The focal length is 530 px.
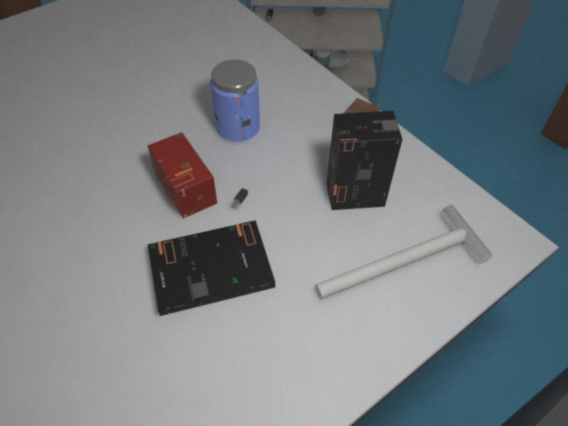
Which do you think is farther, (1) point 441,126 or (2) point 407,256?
(1) point 441,126

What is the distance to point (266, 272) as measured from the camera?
0.83 metres

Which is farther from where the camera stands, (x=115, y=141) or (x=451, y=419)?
(x=451, y=419)

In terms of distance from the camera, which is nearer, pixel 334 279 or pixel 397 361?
pixel 397 361

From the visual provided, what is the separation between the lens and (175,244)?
864 mm

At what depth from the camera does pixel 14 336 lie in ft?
2.57

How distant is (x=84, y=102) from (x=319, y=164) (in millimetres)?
515

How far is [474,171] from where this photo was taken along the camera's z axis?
2.18 metres

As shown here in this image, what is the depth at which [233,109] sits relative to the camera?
3.159ft

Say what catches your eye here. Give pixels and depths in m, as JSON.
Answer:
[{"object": "book", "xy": [209, 267], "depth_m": 0.838}, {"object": "plug", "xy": [239, 198], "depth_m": 0.930}, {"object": "hammer", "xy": [411, 255], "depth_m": 0.848}, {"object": "box", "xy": [362, 159], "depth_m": 0.834}]

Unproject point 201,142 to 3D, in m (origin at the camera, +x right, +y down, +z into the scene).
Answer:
(-0.162, -0.138, 1.033)

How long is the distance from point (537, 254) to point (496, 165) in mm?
1424

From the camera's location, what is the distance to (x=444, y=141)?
7.483 ft

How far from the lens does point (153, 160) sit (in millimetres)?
942

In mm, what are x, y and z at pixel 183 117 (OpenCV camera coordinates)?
(-205, -195, 1077)

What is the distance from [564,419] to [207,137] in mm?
759

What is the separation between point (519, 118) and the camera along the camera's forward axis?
237.4cm

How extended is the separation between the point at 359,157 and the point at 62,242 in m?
0.51
